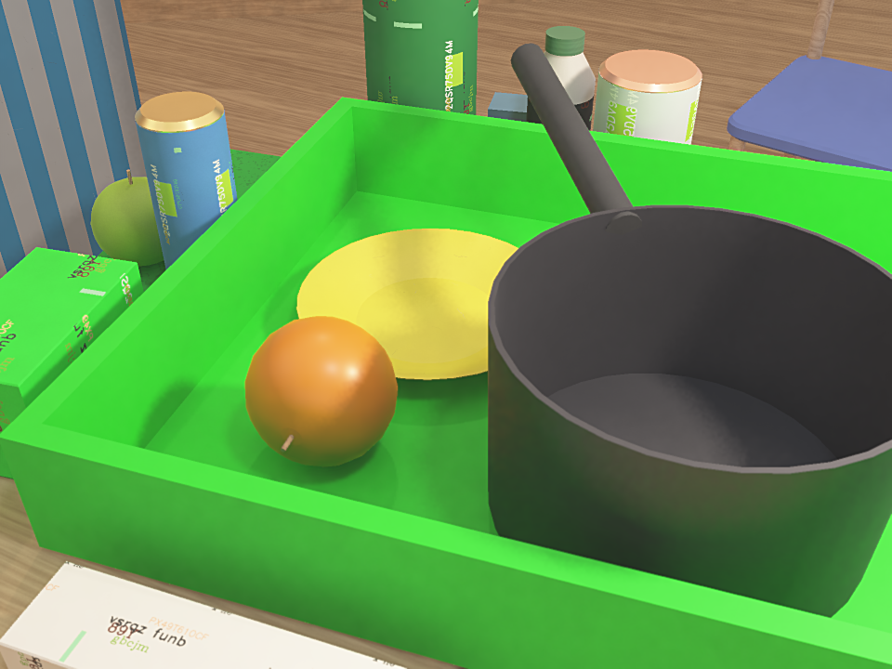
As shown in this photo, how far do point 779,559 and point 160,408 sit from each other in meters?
0.337

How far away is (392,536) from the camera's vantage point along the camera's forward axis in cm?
39.0

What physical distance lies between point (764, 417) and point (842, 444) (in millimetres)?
46

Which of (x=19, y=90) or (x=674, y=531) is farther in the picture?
(x=19, y=90)

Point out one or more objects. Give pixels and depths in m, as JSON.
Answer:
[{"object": "pot", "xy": [688, 382], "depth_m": 0.569}]

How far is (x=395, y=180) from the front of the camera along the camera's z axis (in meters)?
0.754

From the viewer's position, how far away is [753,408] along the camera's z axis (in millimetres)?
550

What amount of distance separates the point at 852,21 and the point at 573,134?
3.391m

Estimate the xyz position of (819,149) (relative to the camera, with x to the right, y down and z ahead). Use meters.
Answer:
(0.637, -0.316, 1.642)

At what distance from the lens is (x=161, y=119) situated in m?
0.569

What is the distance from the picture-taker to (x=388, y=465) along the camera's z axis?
524mm

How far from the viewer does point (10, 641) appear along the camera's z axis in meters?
0.396

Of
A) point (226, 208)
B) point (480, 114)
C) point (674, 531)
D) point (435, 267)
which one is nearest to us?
point (674, 531)

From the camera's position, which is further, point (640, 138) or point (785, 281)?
point (640, 138)

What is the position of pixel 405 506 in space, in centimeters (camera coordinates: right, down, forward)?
(-2.1, 8.9, 50.0)

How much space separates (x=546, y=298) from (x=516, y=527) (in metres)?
0.128

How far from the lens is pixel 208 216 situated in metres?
0.604

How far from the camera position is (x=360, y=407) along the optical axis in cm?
48.0
